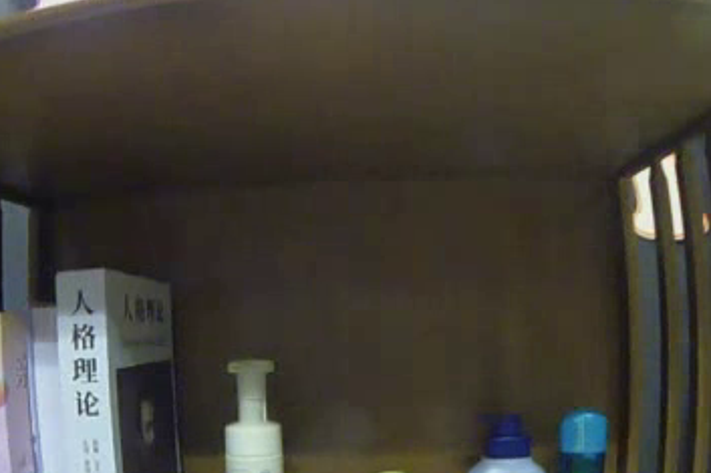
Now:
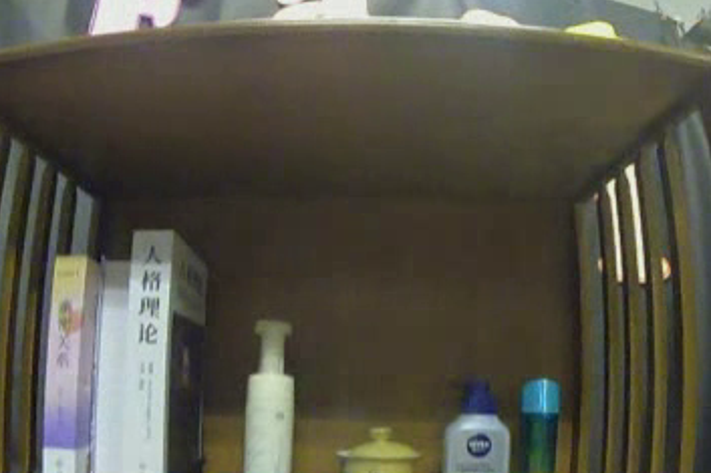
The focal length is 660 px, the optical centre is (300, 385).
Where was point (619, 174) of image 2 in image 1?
[680, 144]
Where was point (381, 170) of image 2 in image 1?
[371, 152]
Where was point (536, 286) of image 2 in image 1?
[573, 282]
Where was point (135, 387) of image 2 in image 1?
[82, 467]
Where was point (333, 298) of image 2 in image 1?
[333, 309]
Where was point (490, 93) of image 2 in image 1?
[512, 55]
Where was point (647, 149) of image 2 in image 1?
out of view
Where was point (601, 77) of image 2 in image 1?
[670, 32]
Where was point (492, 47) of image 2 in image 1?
out of view
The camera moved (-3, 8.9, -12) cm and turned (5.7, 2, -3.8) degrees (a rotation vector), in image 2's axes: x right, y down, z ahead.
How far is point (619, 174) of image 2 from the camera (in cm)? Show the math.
Same point in image 1: (680, 144)
Lens distortion: too large to triangulate
Depth ≈ 53.3 cm
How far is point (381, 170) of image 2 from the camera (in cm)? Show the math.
Same point in image 1: (371, 152)
Lens distortion: too large to triangulate
Depth ≈ 60.3 cm
